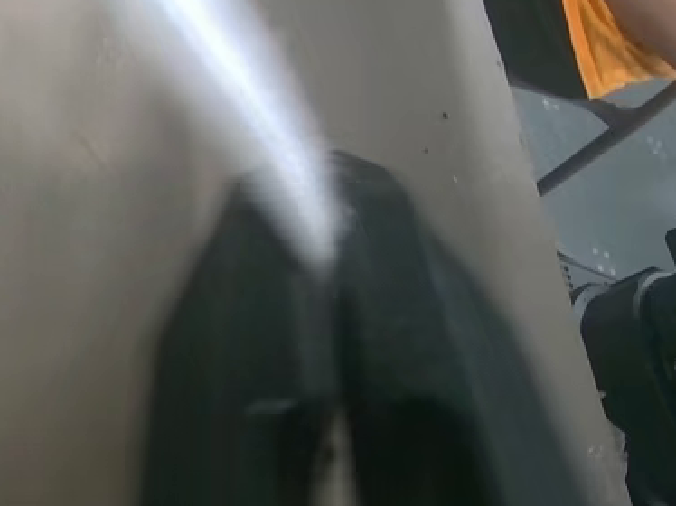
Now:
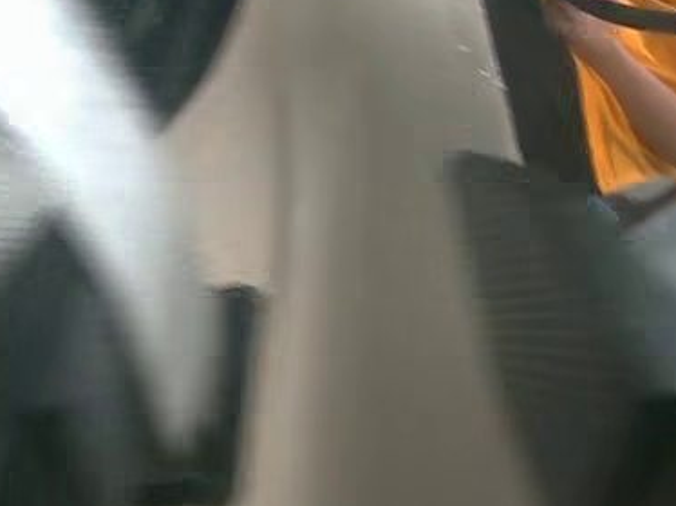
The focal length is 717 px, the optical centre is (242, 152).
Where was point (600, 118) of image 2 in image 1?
[581, 13]
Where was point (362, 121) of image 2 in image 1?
out of view
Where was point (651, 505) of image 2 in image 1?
on the gripper
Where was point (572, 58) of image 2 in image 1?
out of view
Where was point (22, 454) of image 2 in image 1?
out of view
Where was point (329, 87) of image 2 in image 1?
out of view
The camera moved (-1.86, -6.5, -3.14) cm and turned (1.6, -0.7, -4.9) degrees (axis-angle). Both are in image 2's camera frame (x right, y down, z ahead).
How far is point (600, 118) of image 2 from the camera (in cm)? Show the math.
Same point in image 1: (581, 13)
Lens distortion: small
Corrected for the turn = (581, 13) rotated by (-1.6, 0.7, 4.9) degrees = (600, 63)
Disparity in y = 63 - 118 = -55 px
Pixels from centre = 63 - 152 = -89 px
Depth = (focal length × move down - pixels from centre × move ahead) / disparity = (717 × (-6.5) - (-89) × (-3.14)) / (-55) = (-4660.5 - 279.46) / (-55) = -4939.96 / (-55) = 89.8 cm
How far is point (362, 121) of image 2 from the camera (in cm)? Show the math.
Same point in image 1: out of view, so can't triangulate
Estimated depth ≈ 23.4 cm
